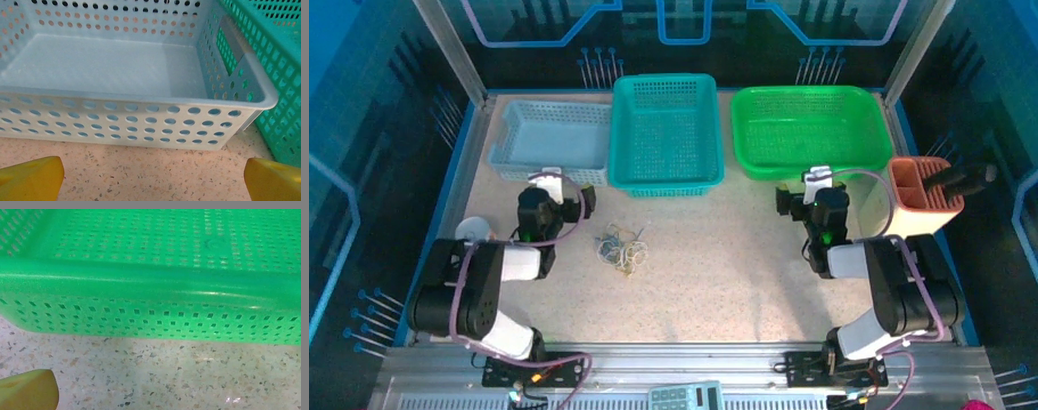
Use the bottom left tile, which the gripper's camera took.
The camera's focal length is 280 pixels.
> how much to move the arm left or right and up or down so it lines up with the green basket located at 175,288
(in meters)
left by 0.007 meters, then up by 0.026 meters
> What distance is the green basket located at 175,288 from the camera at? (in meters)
0.099 meters
